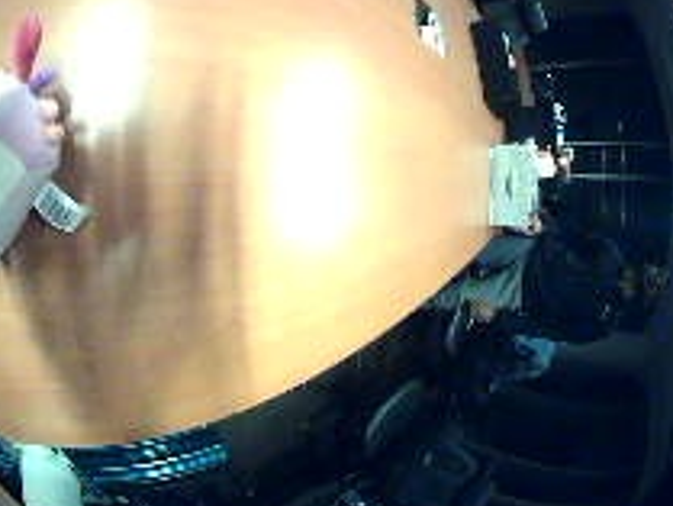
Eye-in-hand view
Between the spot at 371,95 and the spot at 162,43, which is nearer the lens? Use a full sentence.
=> The spot at 162,43 and the spot at 371,95 differ in depth, and the closer of them is the spot at 162,43.
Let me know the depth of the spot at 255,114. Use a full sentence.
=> The camera sees the spot at 255,114 at a depth of 8.0 inches.
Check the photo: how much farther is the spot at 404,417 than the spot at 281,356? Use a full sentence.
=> The camera's distance to the spot at 404,417 is greater than its distance to the spot at 281,356 by 39.2 inches.
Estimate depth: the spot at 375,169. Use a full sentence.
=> The depth of the spot at 375,169 is 13.6 inches.
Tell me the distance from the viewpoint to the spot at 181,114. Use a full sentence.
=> The camera sees the spot at 181,114 at a depth of 6.2 inches.
